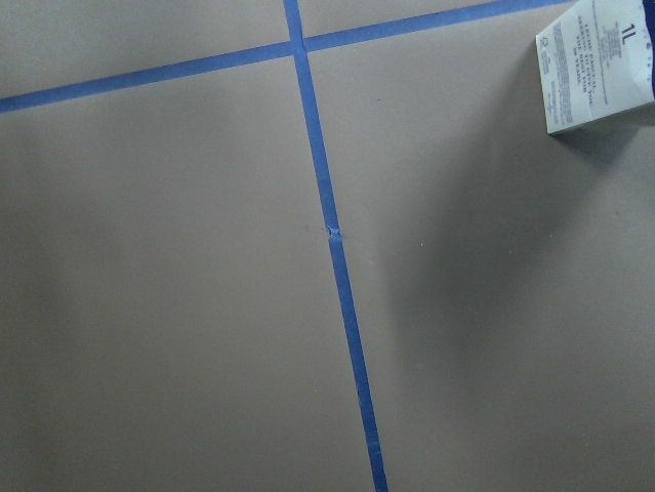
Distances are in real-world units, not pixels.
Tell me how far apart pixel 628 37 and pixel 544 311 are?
193mm

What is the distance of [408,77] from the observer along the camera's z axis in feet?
1.11

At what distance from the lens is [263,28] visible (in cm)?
33.5

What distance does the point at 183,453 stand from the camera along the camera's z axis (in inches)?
14.40

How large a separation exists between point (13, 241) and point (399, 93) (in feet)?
0.98

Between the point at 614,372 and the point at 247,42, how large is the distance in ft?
1.20

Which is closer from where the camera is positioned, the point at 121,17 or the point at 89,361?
the point at 121,17

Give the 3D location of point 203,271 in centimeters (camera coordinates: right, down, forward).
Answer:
(-9.1, 1.9, 35.2)

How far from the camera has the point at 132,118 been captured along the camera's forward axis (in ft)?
1.12

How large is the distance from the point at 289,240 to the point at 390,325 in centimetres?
9.8

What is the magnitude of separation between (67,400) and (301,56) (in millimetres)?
310

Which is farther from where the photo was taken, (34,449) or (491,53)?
(34,449)

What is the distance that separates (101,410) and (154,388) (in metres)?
0.04

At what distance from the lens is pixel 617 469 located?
1.207ft

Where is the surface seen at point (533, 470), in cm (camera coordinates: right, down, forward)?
(16.0, 17.5, 36.8)

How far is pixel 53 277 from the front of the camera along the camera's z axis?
352 millimetres

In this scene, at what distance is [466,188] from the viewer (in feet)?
1.14

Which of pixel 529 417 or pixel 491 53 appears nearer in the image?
pixel 491 53

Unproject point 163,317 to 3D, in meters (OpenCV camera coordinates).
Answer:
(-0.122, 0.053, 0.355)

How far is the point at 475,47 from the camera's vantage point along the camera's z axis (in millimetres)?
336

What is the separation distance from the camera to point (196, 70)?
0.34 m
